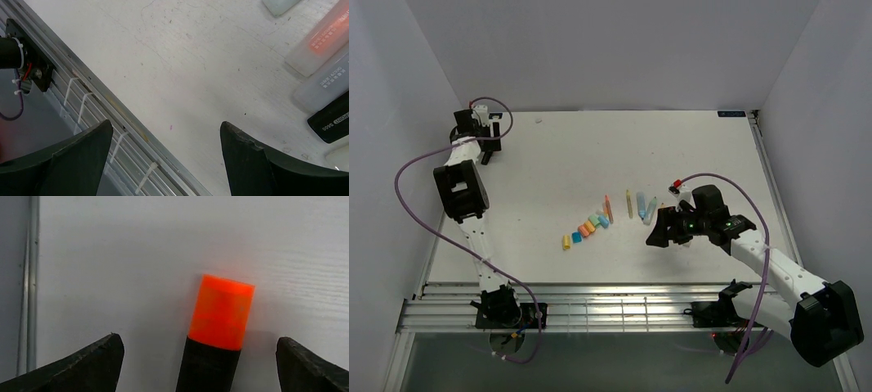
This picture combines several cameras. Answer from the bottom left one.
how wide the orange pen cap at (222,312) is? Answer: 26 mm.
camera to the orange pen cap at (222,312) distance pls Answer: 139 mm.
